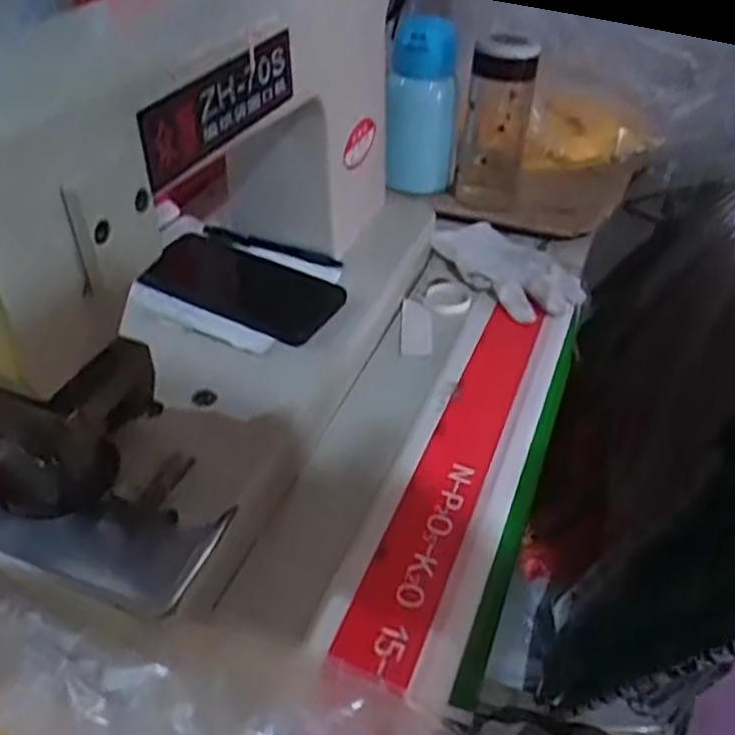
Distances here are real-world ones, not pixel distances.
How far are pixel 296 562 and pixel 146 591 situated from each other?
0.09 metres

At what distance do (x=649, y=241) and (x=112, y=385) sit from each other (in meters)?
0.86

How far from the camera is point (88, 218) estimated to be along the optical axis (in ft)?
1.15

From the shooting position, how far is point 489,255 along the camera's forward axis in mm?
770

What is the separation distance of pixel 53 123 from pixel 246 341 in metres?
0.26

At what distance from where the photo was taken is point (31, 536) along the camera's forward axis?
0.44 metres

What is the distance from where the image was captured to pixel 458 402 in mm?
600

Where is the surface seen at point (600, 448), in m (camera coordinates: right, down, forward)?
(0.342, 0.119, 1.085)

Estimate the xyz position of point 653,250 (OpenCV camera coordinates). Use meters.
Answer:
(0.408, -0.166, 1.060)

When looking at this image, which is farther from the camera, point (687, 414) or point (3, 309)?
point (687, 414)

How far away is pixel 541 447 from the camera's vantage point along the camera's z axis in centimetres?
71.1

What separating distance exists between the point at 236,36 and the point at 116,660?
367 mm

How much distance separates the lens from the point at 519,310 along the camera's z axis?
2.345 feet

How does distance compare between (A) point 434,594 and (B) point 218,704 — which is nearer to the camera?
(B) point 218,704

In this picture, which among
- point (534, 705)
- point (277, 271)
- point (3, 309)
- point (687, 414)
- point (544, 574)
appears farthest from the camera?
point (544, 574)

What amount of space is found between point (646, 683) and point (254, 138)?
823mm

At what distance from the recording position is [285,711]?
39.7 centimetres

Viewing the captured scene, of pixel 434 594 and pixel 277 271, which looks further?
pixel 277 271

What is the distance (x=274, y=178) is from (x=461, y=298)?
21.8 cm

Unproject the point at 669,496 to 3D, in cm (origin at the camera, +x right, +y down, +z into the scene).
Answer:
(47.5, 20.3, 115.8)

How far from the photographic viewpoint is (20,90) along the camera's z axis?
12.94 inches

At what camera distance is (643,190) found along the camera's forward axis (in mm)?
1038

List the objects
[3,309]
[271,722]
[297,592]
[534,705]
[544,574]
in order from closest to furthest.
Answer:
[3,309]
[271,722]
[297,592]
[534,705]
[544,574]
